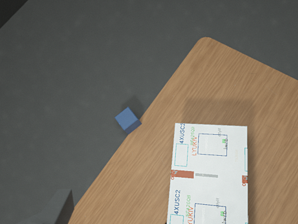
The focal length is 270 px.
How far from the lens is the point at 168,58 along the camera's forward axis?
1.657 ft

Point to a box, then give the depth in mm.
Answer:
[208, 183], 366 mm

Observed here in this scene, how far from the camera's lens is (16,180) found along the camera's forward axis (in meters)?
0.491

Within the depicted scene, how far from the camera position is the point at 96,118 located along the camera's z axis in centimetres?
49.7

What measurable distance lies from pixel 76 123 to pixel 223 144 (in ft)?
0.883

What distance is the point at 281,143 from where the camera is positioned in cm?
41.3

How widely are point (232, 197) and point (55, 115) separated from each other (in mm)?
346

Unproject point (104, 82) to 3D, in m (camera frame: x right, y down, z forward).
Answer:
(-0.085, -0.055, 0.518)

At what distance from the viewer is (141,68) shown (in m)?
0.511

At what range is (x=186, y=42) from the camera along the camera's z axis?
20.00 inches

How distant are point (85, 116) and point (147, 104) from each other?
0.117 meters

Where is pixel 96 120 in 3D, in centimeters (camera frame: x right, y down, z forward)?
(-9.4, 1.5, 49.5)

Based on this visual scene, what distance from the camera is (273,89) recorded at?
443 mm

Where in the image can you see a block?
(128,120)

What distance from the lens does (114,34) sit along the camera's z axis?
1.804ft
